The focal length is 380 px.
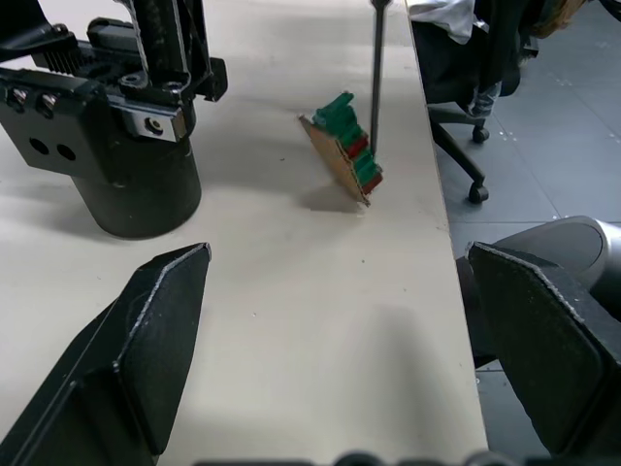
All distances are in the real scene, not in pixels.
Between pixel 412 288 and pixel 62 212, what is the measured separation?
151 mm

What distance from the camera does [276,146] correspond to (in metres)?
0.202

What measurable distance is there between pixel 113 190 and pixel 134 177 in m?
0.011

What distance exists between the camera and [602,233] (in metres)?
0.291

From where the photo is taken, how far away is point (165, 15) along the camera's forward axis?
0.101 metres

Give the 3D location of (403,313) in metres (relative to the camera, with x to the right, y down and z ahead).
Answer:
(0.034, 0.030, 0.138)

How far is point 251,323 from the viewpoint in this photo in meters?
0.133

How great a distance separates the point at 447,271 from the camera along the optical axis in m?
0.151

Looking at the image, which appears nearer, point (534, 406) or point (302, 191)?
point (534, 406)

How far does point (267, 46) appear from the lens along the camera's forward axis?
28.4 centimetres

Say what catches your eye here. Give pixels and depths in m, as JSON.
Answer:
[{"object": "small green block", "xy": [365, 169], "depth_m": 0.162}]

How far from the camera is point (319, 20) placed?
0.320 m

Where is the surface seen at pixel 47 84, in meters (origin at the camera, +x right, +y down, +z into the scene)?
(-0.076, -0.041, 0.110)

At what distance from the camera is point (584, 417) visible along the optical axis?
62mm

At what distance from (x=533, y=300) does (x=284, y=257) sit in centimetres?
9.6

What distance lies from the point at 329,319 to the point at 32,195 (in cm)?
14.4

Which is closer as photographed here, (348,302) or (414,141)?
(348,302)

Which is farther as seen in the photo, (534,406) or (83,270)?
(83,270)
